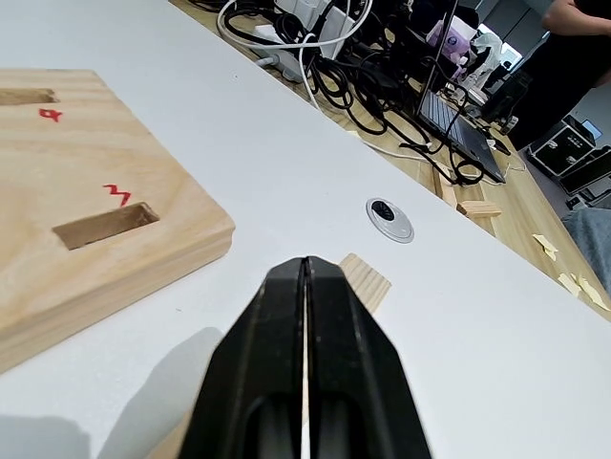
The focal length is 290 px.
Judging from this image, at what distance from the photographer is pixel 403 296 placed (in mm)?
229

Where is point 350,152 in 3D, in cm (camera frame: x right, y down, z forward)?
(5.4, -11.1, 34.3)

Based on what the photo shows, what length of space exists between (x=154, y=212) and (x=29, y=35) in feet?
0.673

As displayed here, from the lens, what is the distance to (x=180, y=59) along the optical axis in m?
0.284

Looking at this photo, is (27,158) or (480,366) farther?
(480,366)

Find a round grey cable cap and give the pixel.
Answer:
(391, 219)

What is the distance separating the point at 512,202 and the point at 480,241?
31.1 centimetres

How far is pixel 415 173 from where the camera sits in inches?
16.88

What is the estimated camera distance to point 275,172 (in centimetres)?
24.8

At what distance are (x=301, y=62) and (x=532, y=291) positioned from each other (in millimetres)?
400

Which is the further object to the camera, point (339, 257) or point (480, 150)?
point (480, 150)

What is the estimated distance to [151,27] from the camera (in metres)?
0.296

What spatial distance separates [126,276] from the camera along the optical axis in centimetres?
11.4

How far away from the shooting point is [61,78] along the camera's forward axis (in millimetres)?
161

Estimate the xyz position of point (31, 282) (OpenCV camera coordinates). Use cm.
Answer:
(-9.2, 1.2, 9.7)

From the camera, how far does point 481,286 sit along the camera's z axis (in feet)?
0.983

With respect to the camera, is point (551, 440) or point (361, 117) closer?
point (551, 440)

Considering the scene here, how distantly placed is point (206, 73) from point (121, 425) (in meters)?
0.304
